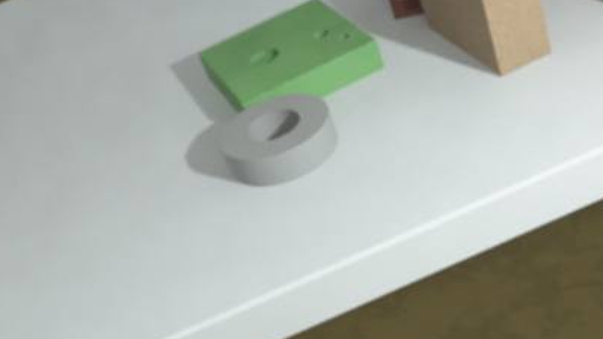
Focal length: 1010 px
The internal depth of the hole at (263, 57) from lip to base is 0.5 cm.
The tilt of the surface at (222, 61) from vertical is 90°.
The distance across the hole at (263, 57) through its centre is 2.1 cm.
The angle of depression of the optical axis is 32°.
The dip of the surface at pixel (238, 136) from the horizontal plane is 1°.
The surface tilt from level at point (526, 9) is 90°.
